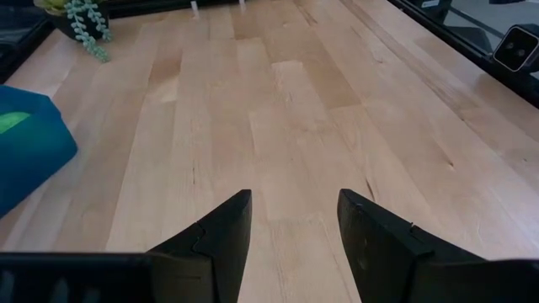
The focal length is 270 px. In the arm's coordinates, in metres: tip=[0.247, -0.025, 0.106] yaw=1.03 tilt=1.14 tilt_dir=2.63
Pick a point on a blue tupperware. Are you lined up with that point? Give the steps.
Blue tupperware: pixel (38, 146)
Going straight down, the gripper lands at: (299, 298)
Error right in the picture ≈ -0.250 m
Error up in the picture ≈ 0.133 m
Picture right, in the arm's axes = (cos(yaw), sin(yaw)) = (cos(1.03), sin(1.03)) = (0.515, 0.857)
Picture up, in the arm's axes = (-sin(yaw), cos(yaw)) = (-0.857, 0.515)
Move = error right * picture right + error up * picture up = -0.250 * (0.515, 0.857) + 0.133 * (-0.857, 0.515) = (-0.243, -0.146) m
Target = tip + move = (0.247, -0.025) + (-0.243, -0.146) = (0.004, -0.171) m
Distance to move = sqrt((-0.243)^2 + (-0.146)^2) = 0.283 m
Lined up (within 0.02 m)? 0.283 >= 0.02, so no
